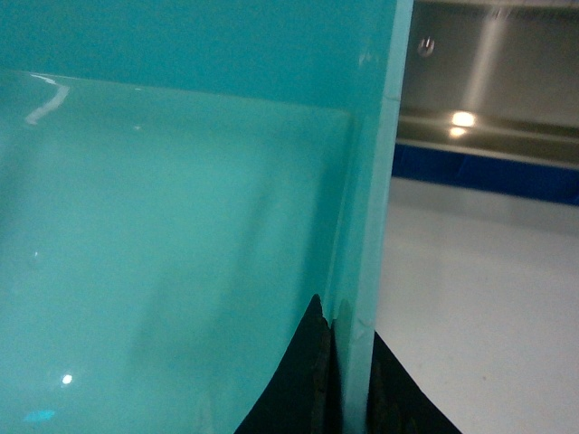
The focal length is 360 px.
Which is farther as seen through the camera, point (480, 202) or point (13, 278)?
point (480, 202)

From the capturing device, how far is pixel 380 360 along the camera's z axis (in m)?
0.073

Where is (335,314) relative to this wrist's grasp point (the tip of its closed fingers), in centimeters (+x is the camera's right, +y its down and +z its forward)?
(0.0, -0.1, -1.4)

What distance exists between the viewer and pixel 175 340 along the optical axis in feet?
0.551

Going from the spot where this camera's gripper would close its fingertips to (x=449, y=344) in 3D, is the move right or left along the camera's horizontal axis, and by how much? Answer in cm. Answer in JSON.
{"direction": "right", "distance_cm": 10.3}

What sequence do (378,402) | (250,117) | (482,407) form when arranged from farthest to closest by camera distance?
(482,407) → (250,117) → (378,402)

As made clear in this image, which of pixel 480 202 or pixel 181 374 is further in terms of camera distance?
pixel 480 202

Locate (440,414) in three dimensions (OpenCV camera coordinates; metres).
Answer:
(0.025, 0.034, 0.064)

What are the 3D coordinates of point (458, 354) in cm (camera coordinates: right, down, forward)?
(11.6, 9.4, 25.8)

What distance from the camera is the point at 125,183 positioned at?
191 millimetres

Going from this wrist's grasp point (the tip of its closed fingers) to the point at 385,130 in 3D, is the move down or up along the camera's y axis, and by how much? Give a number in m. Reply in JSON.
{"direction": "up", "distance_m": 0.044}

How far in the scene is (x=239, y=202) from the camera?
0.611 ft

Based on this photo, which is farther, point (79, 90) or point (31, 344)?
point (79, 90)

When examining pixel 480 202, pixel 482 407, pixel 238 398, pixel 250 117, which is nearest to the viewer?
pixel 238 398

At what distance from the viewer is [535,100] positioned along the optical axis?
23.2 cm

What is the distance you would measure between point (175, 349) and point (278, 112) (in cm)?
13.2

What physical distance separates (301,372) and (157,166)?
0.511 ft

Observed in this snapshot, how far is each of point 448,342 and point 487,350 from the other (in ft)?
0.088

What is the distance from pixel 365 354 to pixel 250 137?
0.493 ft

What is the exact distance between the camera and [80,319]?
0.173m

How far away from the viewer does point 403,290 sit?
0.947 ft

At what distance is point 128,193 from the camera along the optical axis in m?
0.190

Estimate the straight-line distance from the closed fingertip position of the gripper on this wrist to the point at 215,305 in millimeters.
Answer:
86

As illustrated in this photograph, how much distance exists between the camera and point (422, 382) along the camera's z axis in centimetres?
25.0

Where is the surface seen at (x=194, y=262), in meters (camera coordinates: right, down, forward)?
(-0.050, 0.019, 0.179)

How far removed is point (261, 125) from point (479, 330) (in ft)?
0.709

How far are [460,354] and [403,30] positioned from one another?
9.39 inches
